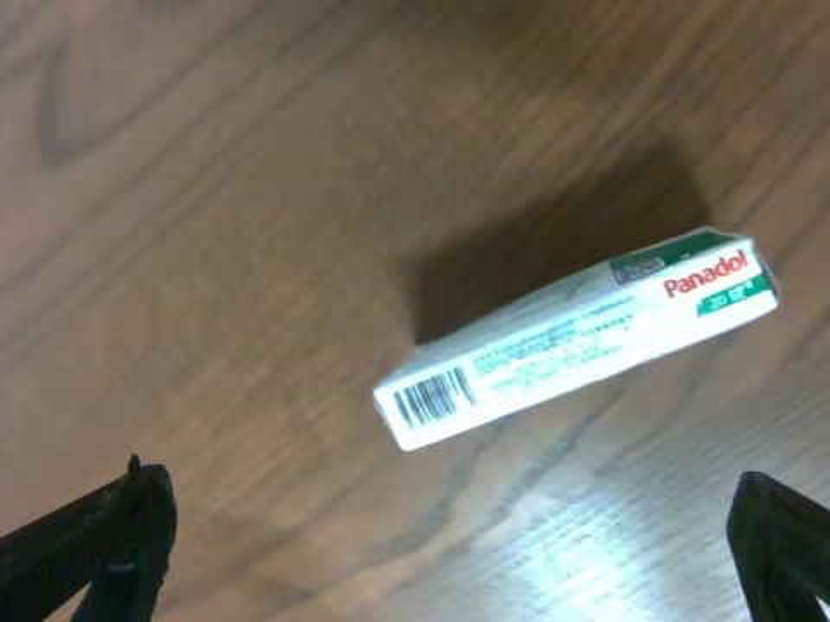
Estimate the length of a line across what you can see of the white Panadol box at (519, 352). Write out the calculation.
Physical size ≈ 12.1 cm
Endpoints: (377, 407), (761, 259)
Size in pixels = √((761 - 377)² + (407 - 259)²) = 412 px
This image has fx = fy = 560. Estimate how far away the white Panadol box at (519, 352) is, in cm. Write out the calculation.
Depth = focal length × physical size / size in pixels = 560 × 12.1 / 412 = 16.4 cm
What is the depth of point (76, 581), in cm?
7.2
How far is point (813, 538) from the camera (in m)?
0.074
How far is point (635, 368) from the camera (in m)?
0.214
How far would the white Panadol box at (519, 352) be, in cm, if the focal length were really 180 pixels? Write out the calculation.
Depth = focal length × physical size / size in pixels = 180 × 12.1 / 412 = 5.3 cm
